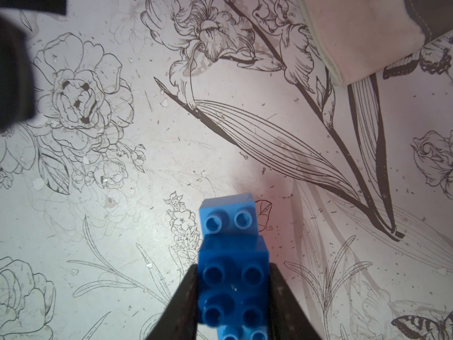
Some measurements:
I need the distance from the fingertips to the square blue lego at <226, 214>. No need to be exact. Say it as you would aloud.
Three centimetres.
